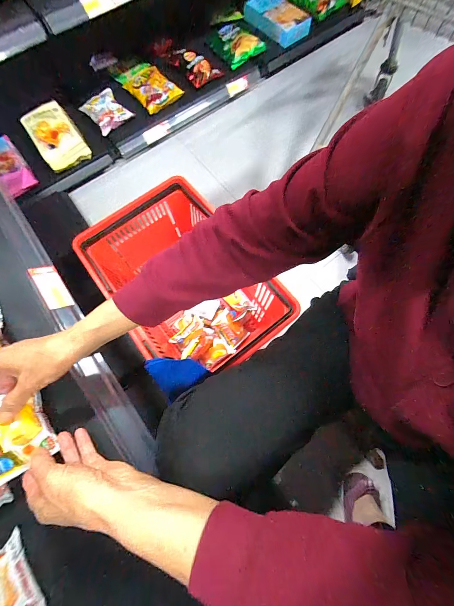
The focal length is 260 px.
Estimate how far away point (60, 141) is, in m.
0.873
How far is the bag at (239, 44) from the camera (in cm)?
102.6
